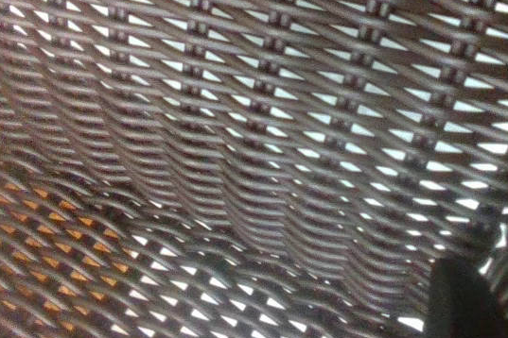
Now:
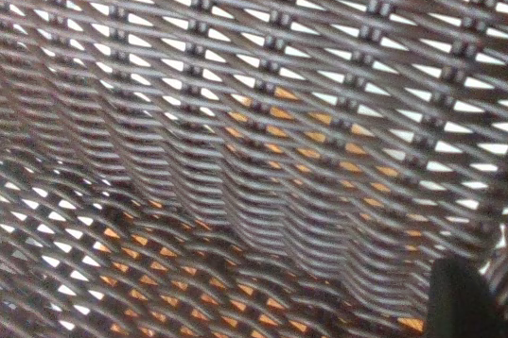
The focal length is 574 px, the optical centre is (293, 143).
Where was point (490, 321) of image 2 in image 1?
on the gripper
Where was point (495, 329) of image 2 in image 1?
on the gripper
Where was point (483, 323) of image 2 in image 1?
on the gripper
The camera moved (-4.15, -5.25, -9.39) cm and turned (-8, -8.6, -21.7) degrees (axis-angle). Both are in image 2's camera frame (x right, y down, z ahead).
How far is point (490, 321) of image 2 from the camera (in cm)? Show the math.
In image 1: it moves with the camera, so can't triangulate
Estimated depth ≈ 9.6 cm
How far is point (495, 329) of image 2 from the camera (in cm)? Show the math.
In image 1: it moves with the camera, so can't triangulate
Estimated depth ≈ 9.4 cm
